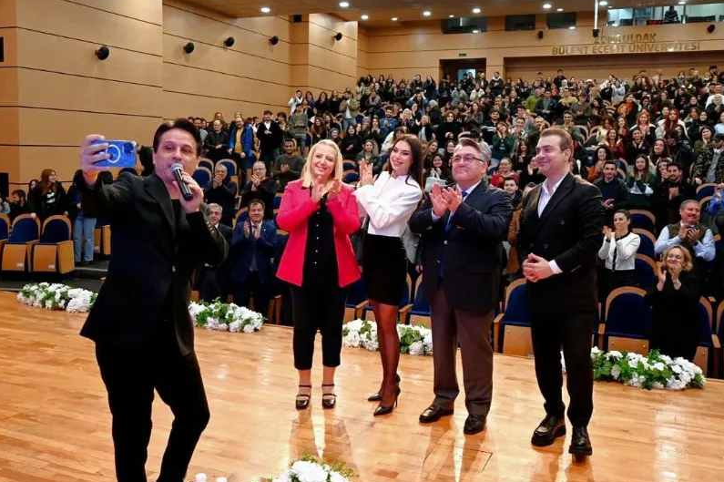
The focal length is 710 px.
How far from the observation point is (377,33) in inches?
800

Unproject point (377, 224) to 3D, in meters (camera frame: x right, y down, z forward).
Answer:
(0.07, -0.07, 3.26)

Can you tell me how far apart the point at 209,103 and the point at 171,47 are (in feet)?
4.45

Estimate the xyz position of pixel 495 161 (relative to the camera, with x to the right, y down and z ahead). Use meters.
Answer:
(1.72, -1.01, 9.18)

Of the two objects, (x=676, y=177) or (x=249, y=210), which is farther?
(x=676, y=177)

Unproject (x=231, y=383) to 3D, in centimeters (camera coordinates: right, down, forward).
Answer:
(-73, 80, 398)

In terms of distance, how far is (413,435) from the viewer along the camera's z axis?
10.6 feet

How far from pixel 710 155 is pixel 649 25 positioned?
35.6 ft

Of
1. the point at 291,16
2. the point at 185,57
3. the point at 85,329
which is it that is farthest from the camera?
the point at 291,16

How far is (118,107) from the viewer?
10832 millimetres

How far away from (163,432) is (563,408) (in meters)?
1.83

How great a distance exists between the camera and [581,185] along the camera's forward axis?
291 centimetres

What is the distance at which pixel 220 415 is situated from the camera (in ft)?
11.4

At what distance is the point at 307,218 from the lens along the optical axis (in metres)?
3.30

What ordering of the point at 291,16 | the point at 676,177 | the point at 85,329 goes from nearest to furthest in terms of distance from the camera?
the point at 85,329 < the point at 676,177 < the point at 291,16

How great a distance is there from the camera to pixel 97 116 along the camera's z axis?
1043 centimetres

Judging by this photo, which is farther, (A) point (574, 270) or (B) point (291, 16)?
(B) point (291, 16)

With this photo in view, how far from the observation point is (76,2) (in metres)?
9.93

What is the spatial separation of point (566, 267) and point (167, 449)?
5.39 feet

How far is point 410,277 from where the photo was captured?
575cm

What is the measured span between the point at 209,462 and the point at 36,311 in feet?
11.4

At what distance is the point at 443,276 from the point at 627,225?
2.52 m

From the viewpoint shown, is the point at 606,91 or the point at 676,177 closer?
the point at 676,177
